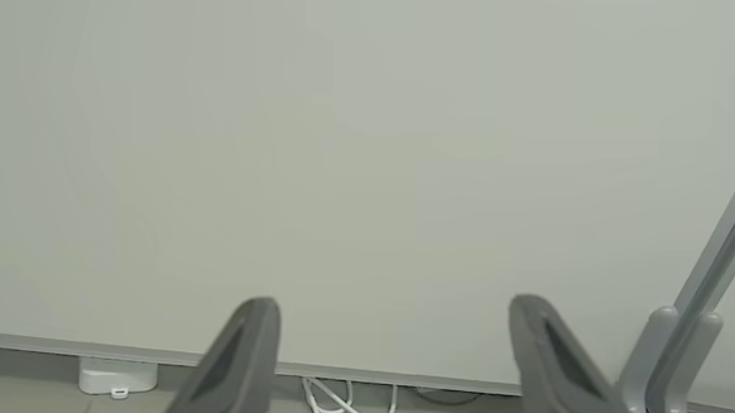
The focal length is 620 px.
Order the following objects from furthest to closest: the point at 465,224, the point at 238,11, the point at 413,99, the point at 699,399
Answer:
1. the point at 699,399
2. the point at 465,224
3. the point at 413,99
4. the point at 238,11

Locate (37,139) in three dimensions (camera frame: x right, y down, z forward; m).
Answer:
(-0.329, -0.066, 0.649)

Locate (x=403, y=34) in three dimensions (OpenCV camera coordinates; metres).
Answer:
(0.038, -0.173, 0.643)

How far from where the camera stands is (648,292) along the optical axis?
0.818m

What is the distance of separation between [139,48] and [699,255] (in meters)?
0.724

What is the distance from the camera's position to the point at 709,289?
0.829m

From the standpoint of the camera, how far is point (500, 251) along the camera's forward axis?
0.763 m

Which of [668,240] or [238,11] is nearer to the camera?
[238,11]

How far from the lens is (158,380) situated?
2.763ft

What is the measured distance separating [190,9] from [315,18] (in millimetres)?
117

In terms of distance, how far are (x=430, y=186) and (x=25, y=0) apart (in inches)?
17.01

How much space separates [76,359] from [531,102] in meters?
0.676

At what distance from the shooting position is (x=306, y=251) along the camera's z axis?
734 millimetres

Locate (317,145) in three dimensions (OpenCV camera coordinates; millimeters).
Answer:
(-52, -64, 682)

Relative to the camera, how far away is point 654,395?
899 millimetres

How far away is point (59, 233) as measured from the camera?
693 millimetres

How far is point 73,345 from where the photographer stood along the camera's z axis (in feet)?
2.470

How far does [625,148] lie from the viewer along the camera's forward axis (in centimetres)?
72.3

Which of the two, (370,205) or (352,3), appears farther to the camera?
(370,205)

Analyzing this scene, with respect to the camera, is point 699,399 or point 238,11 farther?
point 699,399

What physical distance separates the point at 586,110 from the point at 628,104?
51mm

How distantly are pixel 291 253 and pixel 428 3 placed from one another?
0.315m

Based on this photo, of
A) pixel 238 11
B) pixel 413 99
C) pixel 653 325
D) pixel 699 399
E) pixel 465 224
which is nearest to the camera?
pixel 238 11
